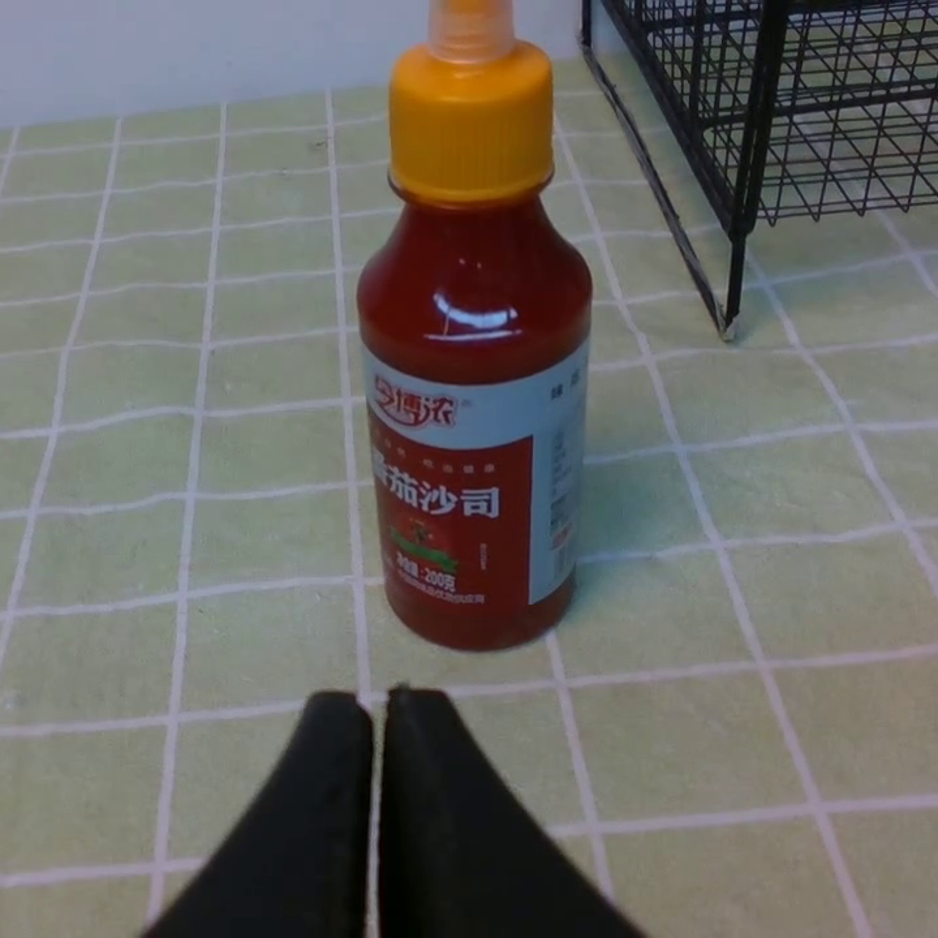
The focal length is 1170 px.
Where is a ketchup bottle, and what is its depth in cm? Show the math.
Pixel: (476, 291)
Edges: (361, 325), (589, 325)
Size in pixels = 589 - 361 = 228 px
Physical size ≈ 4.7 cm
Distance from the camera = focal length · physical size / size in pixels = 1170 · 4.7 / 228 = 24.1 cm
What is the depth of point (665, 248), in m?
0.420
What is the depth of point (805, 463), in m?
0.332
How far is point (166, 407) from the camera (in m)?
0.381
